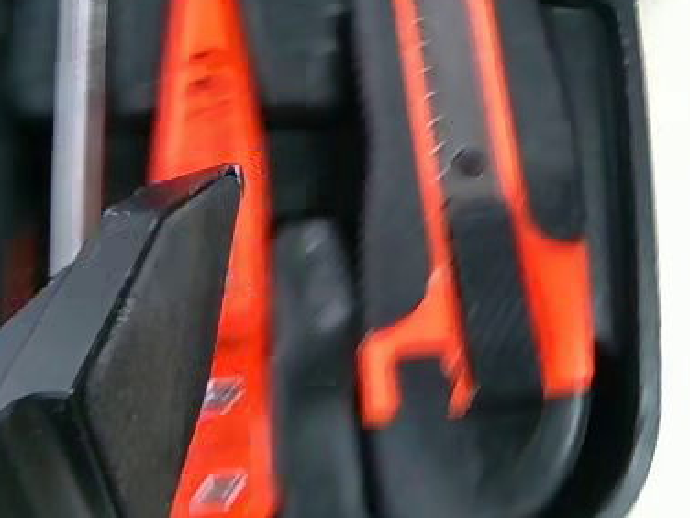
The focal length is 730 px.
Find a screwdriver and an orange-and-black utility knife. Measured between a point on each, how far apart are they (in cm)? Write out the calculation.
Screwdriver: at (210, 123), depth: about 12.1 cm
Orange-and-black utility knife: at (474, 280), depth: about 11.9 cm
Difference across the image: about 5.1 cm
Depth difference = 12.1 - 11.9 = 0.2 cm
Straight-line distance = sqrt(difference across the image^2 + depth difference^2) = sqrt(5.1^2 + 0.2^2) = 5.1 cm
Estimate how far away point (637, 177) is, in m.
0.130
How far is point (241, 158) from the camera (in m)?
0.121
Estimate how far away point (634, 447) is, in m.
0.121
